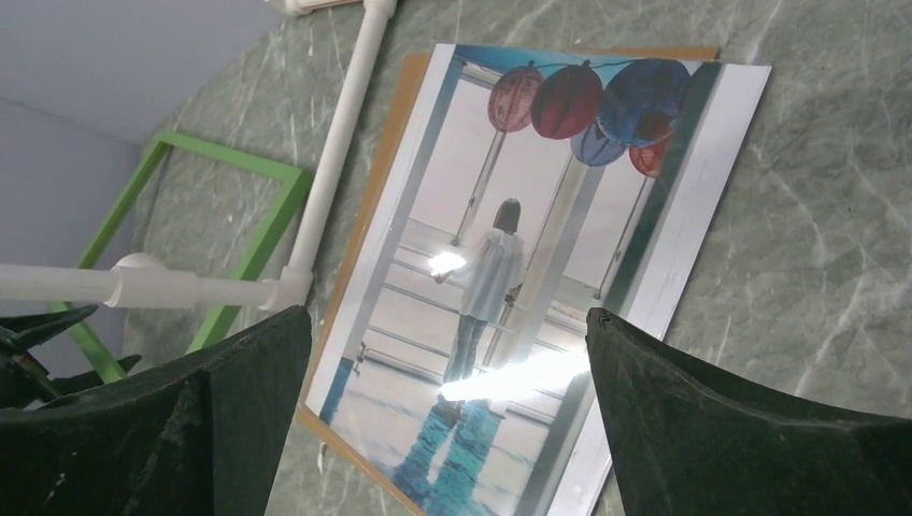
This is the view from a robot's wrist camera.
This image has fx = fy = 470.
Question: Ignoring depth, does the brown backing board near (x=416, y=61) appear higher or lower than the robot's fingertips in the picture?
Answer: Higher.

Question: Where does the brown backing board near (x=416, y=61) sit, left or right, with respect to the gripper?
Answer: Left.

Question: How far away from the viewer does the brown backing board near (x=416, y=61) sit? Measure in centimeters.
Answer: 48.0 cm.

